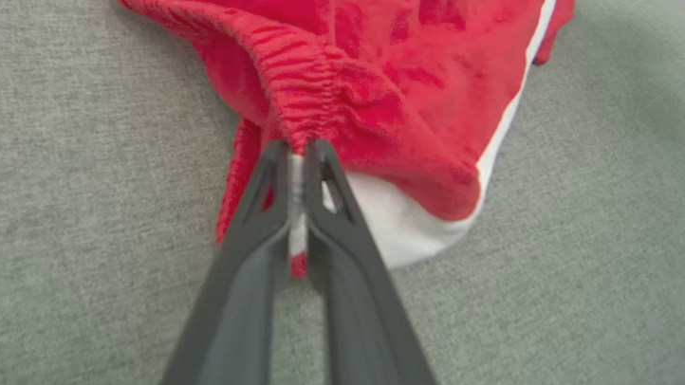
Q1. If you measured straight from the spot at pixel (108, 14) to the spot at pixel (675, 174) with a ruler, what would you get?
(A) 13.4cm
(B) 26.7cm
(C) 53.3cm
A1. B

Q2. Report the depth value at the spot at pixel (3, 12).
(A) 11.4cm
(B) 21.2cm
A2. A

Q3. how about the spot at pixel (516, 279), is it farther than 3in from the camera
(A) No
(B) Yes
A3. B

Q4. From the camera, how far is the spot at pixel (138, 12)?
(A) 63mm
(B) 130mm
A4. B

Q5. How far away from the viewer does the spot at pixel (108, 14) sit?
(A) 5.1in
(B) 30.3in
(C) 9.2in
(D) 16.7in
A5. A

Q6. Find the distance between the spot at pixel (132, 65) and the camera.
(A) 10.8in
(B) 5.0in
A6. B

